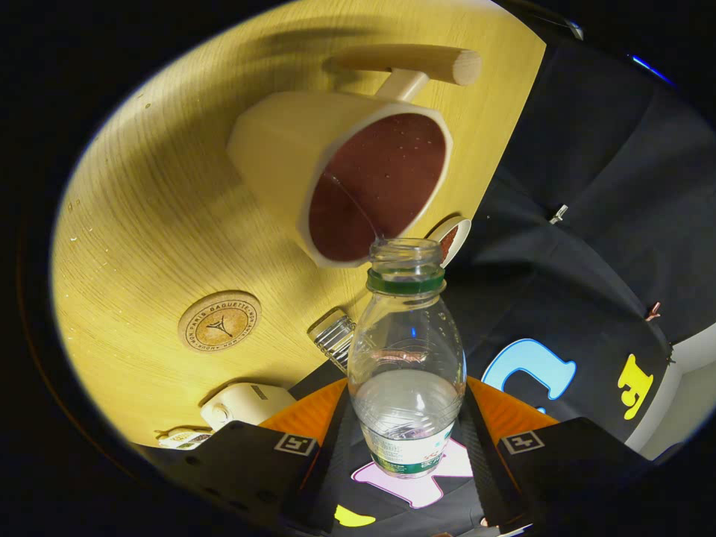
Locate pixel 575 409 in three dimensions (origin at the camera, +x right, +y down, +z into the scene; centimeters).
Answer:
(64.0, 51.2, 39.4)

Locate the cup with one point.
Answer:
(373,186)

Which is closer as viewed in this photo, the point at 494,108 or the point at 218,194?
the point at 218,194

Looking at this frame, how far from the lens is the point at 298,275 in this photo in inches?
10.58

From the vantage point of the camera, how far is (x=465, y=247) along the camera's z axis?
2.648 ft

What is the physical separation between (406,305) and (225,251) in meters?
0.150

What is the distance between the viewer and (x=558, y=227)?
2.424 feet

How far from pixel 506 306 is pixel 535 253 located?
321 millimetres

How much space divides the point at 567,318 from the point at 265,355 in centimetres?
87.9

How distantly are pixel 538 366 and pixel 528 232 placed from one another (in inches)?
23.57

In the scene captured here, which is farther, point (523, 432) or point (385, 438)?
point (385, 438)

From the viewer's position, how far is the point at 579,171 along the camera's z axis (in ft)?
1.840

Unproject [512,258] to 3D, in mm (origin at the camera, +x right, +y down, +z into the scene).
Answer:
(558, -48, 763)

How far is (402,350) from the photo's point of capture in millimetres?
94

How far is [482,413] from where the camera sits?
0.265 feet

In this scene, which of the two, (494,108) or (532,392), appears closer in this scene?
(494,108)

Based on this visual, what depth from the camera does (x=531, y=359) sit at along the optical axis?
529mm

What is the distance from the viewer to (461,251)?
799 mm
